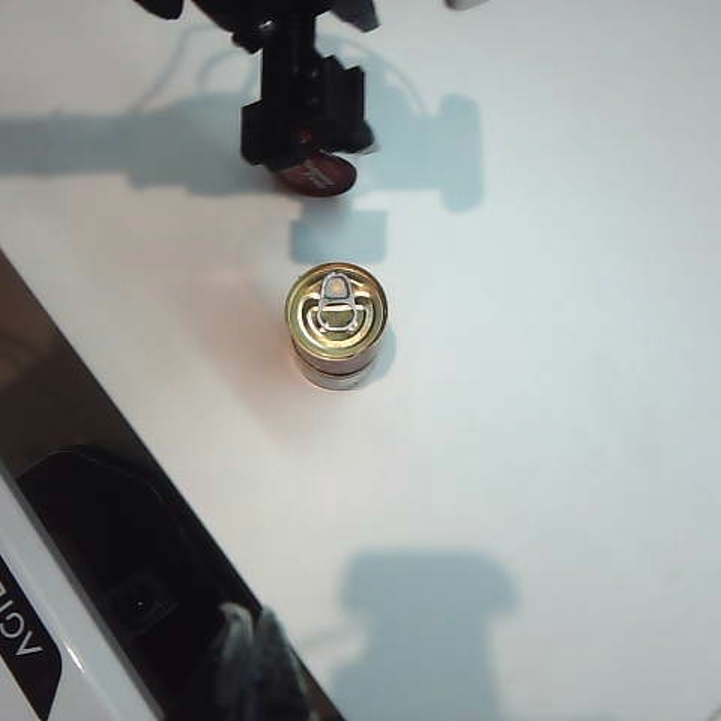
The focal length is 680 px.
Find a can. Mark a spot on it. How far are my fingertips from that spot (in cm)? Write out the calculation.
Where the fingertips would meet: pixel (257, 624), depth ≈ 9.6 cm
Can: pixel (337, 308), depth ≈ 35.8 cm
Forward = object depth - fingertip depth = 35.8 - 9.6 = 26.2 cm
Right of the fingertips ≈ 1.7 cm
Down from the fingertips ≈ -6.3 cm
Straight-line distance = √(forward² + right² + down²) = √(26.2² + 1.7² + (-6.3)²) = 27.0 cm
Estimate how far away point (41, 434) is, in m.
1.130
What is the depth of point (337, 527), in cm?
39.8
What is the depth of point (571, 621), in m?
0.384
